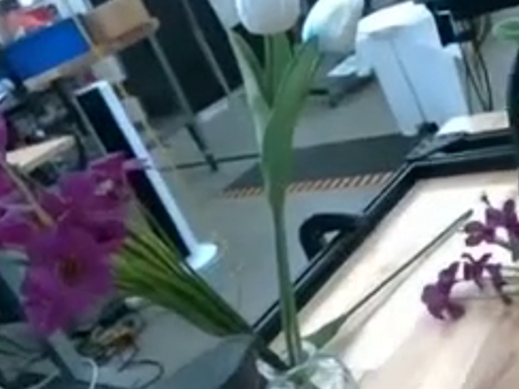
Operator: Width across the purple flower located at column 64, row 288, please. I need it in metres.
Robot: about 0.03 m
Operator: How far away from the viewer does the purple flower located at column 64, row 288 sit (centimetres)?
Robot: about 30 cm
